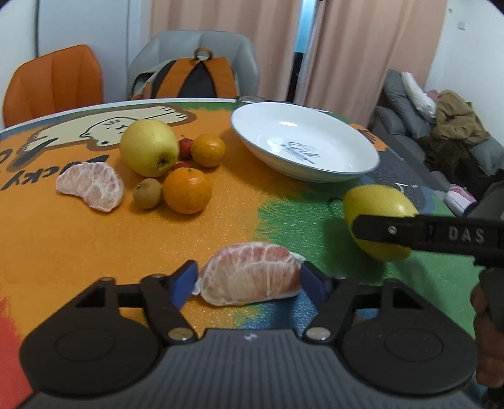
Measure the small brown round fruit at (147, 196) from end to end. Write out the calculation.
Physical size ≈ 2.7 cm
Opposite edges: (147, 178), (147, 209)
Apparent size = 209 - 178 = 31 px
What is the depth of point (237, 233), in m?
0.198
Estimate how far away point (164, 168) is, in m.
0.216
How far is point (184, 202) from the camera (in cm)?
18.8
